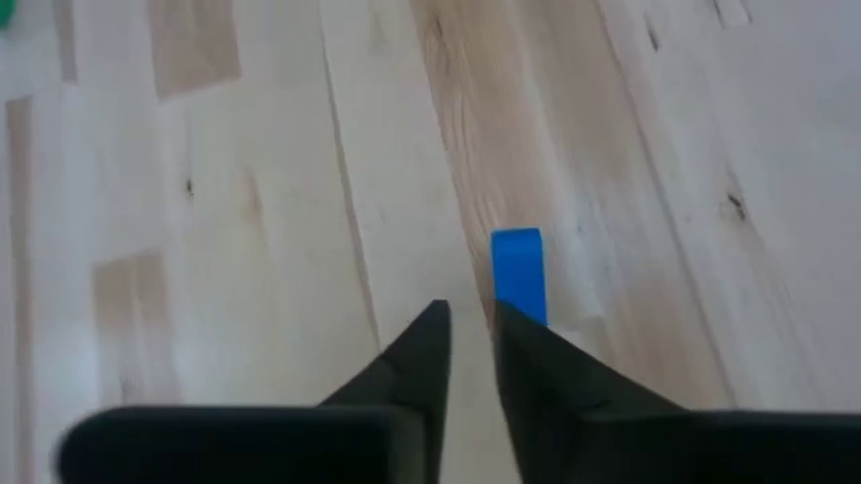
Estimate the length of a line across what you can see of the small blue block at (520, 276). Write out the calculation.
Real size ≈ 1.8 cm
Opposite edges: (492, 278), (544, 275)
Size in the image = √((544 − 492)² + (278 − 275)²) = 52 px
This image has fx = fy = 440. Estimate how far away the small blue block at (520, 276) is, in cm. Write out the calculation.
Distance = focal length × real size / size in the image = 440 × 1.8 / 52 = 15.2 cm
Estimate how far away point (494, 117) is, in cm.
18.4
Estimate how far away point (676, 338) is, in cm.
15.9
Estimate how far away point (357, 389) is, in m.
0.06
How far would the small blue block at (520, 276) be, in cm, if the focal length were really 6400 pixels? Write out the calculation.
Distance = focal length × real size / size in the image = 6400 × 1.8 / 52 = 221.5 cm
